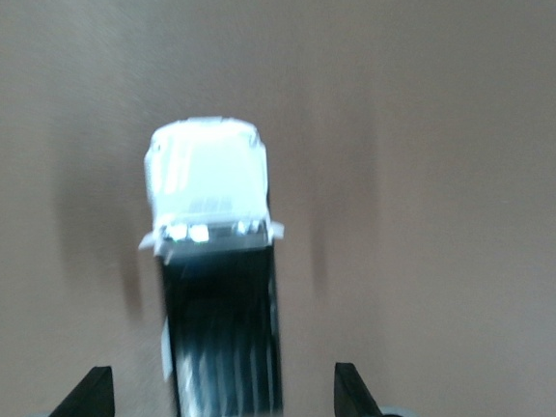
pre-approach end effector alignment for the jeep near <212, 276>	Left: 4 mm; up: 47 mm
camera depth of the jeep near <212, 276>	142 mm
